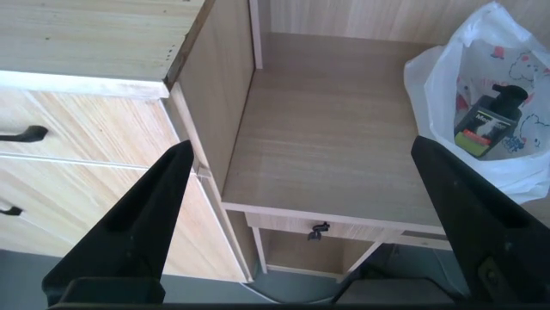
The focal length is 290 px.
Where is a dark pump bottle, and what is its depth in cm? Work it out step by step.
Location: (490, 121)
Opposite edges: (474, 104), (509, 133)
Apparent size = √((509 - 474)² + (133 - 104)²) = 45 px
True size ≈ 6.7 cm
Distance from the camera = focal length · true size / apparent size = 290 · 6.7 / 45 = 43.2 cm
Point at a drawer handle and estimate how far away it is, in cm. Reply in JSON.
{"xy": [33, 134], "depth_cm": 31.2}
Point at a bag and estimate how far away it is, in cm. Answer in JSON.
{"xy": [491, 55], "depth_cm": 56.0}
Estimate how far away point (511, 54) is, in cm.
53.2
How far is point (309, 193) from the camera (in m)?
0.47
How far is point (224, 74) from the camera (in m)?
0.41
